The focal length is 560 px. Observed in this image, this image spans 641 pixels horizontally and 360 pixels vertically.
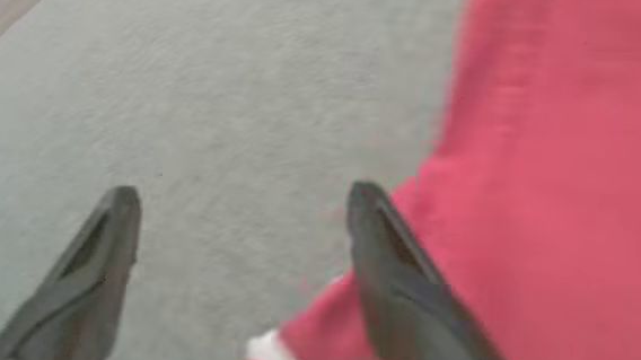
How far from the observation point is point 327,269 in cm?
16.0

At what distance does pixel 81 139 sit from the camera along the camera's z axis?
0.260 m

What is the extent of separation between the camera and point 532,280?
0.478 ft

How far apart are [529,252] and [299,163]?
0.075m

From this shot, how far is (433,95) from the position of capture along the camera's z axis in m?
0.187

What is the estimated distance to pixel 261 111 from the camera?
21.6 centimetres

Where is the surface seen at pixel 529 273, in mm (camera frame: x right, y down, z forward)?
(51, 23, 147)

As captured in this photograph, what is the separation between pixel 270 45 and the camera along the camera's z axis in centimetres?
24.3

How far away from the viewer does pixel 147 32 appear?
1.002 feet

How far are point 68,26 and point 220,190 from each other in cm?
25.2

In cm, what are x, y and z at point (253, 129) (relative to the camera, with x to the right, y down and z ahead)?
(-2.6, -2.0, 21.1)

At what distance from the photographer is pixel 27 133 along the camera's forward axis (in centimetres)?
29.2

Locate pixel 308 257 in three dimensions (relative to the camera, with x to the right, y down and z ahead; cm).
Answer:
(-0.4, 2.3, 16.5)

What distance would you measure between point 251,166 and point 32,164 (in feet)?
0.462

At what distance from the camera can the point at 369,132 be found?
18.6 centimetres

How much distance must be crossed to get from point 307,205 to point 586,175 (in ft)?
0.252
